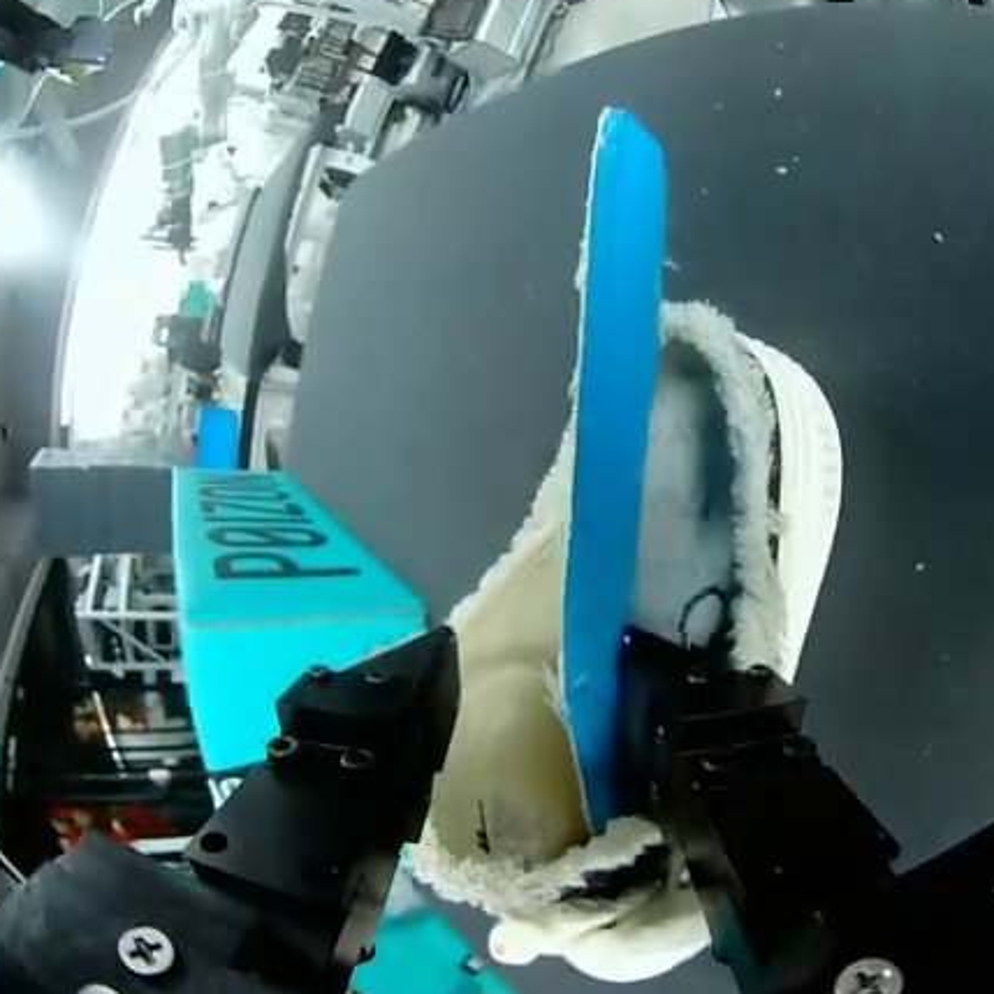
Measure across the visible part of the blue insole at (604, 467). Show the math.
Real span ≈ 1.3 cm
Endpoints: (572, 465), (644, 470)
Span in pixels = √((644 - 572)² + (470 - 465)²) = 72 px
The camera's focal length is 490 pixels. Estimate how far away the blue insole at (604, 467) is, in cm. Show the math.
Depth = focal length × real span / span in pixels = 490 × 1.3 / 72 = 8.8 cm
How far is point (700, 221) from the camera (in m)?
0.171
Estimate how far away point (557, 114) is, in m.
0.238
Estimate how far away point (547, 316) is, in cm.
23.3
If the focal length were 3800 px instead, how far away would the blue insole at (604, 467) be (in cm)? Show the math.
Depth = focal length × real span / span in pixels = 3800 × 1.3 / 72 = 68.6 cm
